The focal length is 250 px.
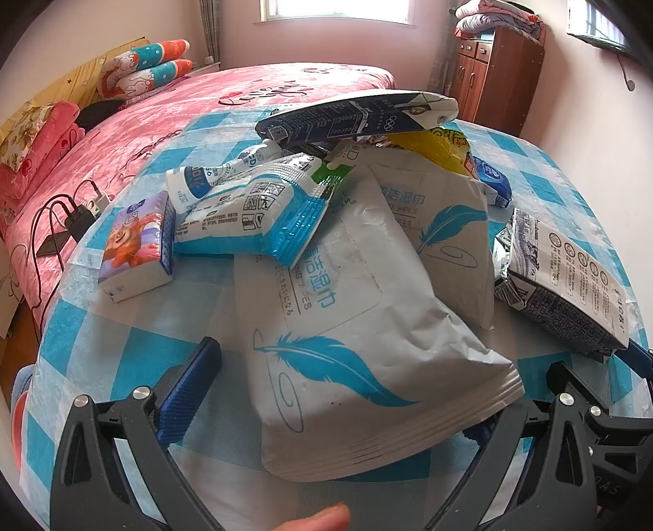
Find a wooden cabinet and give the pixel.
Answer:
(492,76)

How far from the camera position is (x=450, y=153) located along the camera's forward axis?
134 millimetres

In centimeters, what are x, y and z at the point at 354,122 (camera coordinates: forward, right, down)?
(13.4, 1.7, -8.6)

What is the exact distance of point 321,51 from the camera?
5.654 feet

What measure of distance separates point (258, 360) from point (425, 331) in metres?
0.058

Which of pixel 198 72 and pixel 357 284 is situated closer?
pixel 357 284

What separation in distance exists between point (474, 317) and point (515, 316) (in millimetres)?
42

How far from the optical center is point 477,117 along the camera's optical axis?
1025 mm

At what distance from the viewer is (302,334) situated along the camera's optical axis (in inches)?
3.27

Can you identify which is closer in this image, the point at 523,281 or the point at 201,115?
the point at 523,281

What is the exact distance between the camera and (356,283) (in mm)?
86

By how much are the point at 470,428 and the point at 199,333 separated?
0.422ft

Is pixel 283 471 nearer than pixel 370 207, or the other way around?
pixel 283 471

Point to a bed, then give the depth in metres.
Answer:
(253, 97), 0.633 metres

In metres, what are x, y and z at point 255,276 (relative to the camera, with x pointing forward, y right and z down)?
(0.110, -0.032, 0.005)

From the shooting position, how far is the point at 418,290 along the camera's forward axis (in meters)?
0.077

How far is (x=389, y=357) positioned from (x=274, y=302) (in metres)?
0.050

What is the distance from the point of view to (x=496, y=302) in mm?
125

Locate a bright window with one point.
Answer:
[339, 9]

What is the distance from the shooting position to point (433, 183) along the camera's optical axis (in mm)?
123
